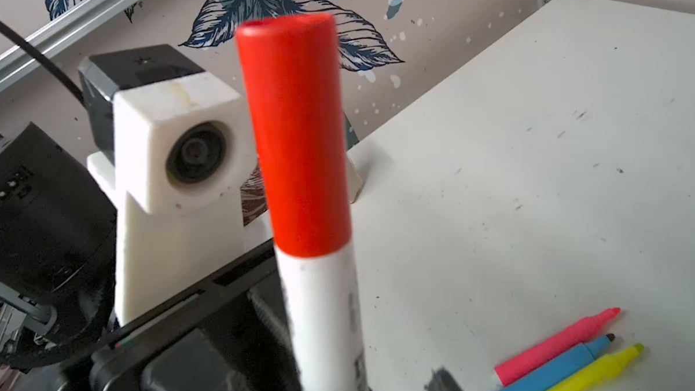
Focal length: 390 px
Suppose the picture is mirrored left-to-right. Is the red cap at pixel 286,47 then to the left or right of the pink marker at pixel 587,327?
right

Does the pink marker at pixel 587,327 fail to be nearer the camera than the red cap at pixel 286,47?
yes

If you stuck a marker halfway between the red cap at pixel 286,47 and the pink marker at pixel 587,327, which side of the marker would the red cap at pixel 286,47 be on, right or left?
left

If y counts upward from the bottom of the image, does min(y of the pink marker at pixel 587,327, y of the red cap at pixel 286,47) equal the y of the pink marker at pixel 587,327?
yes

Suppose a radar at the camera lens pinged once. Would the echo off the yellow marker at pixel 606,368 arrive after the echo off the red cap at pixel 286,47?
yes

To drag a selection box from the center of the pink marker at pixel 587,327 to the center of the red cap at pixel 286,47 in top-origin pixel coordinates, would the y displacement be positive or negative?
negative

